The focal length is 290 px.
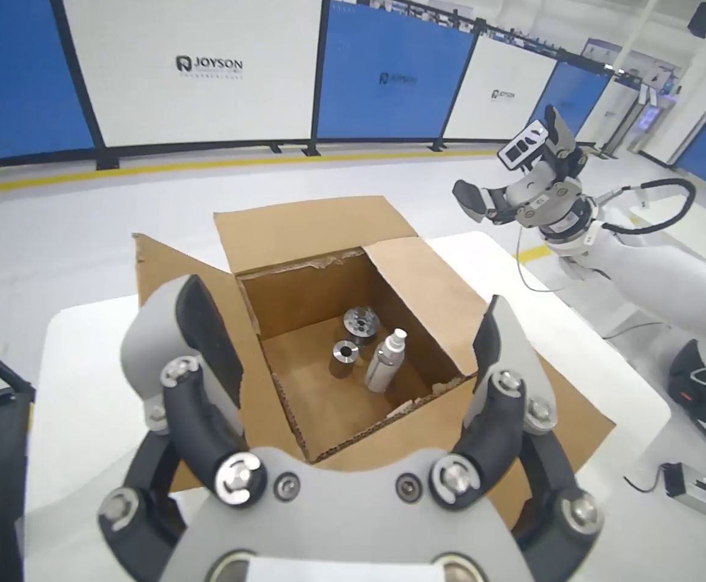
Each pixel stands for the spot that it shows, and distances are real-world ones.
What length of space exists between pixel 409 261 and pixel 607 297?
6.972 ft

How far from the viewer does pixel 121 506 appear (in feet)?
0.205

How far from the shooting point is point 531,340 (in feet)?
1.957

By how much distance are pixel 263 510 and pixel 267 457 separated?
0.010 m

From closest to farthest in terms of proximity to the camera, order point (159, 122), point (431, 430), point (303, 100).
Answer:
point (431, 430) < point (159, 122) < point (303, 100)

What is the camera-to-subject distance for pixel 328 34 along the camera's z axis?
6.345 feet

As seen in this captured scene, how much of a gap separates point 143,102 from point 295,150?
116.4 centimetres

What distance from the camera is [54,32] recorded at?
1.272 m

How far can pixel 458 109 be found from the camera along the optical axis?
114.02 inches

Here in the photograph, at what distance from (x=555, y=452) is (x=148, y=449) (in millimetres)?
110

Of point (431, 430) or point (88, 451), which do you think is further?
point (88, 451)

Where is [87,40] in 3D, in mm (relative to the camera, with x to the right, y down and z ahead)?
(-1456, -1372, 1371)

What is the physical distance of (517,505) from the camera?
23.5cm

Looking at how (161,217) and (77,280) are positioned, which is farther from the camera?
(161,217)

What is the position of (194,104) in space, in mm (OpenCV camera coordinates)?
(-1086, -1276, 1870)

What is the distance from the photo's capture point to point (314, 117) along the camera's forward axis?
7.691 ft

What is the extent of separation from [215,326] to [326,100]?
106.34 inches

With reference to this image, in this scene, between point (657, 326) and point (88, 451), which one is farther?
point (657, 326)

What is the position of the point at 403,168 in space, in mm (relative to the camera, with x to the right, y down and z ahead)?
(473, -1146, 2666)

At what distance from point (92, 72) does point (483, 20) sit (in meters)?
2.984

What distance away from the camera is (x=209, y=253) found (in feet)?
4.908

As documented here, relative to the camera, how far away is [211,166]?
2070mm

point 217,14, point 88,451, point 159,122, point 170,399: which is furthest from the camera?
point 159,122
